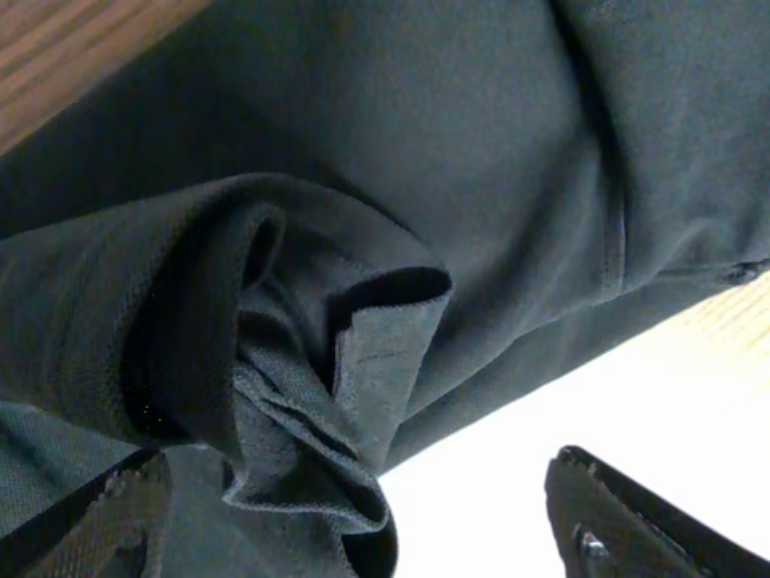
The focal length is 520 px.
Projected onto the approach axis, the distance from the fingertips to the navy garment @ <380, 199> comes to 7.5 cm.
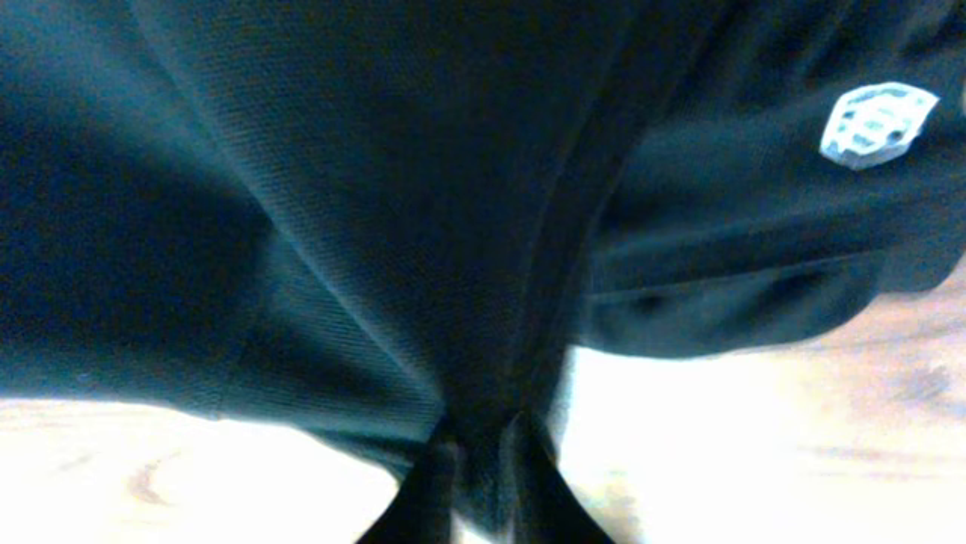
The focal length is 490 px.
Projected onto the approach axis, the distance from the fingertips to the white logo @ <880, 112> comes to 6.7 cm.
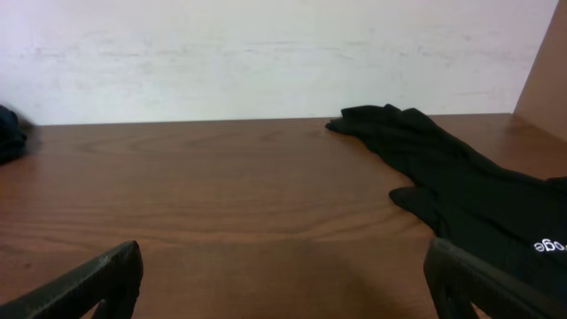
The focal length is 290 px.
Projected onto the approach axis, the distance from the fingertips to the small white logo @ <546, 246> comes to 16.7 cm.
